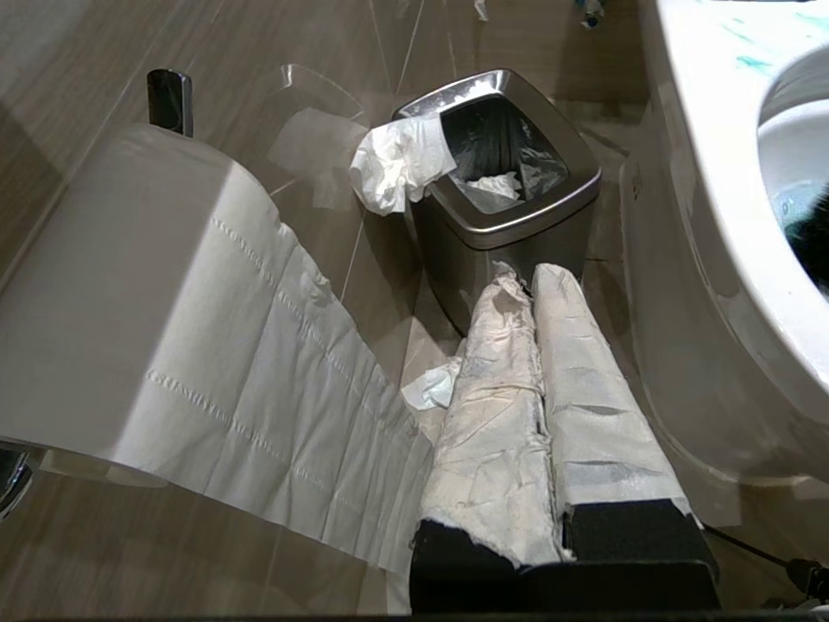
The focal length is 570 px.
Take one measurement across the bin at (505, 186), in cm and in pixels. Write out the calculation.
Real span ≈ 22.0 cm
Opposite edges: (414, 227), (591, 150)
Span in pixels = √((591 - 414)² + (227 - 150)²) = 193 px
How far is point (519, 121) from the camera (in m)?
0.689
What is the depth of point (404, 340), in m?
0.842
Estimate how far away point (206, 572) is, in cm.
36.0
